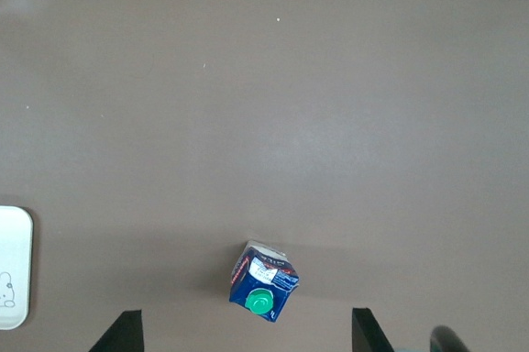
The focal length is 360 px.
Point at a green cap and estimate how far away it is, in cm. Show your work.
Pixel: (259, 301)
Opposite edges: (246, 301), (272, 301)
Apparent span = 272 − 246 = 26 px
Real span ≈ 3.3 cm
Depth = focal length × real span / apparent span = 360 × 3.3 / 26 = 45.7 cm
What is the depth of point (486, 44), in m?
0.635
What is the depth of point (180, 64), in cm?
63.1
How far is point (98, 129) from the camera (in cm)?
63.1
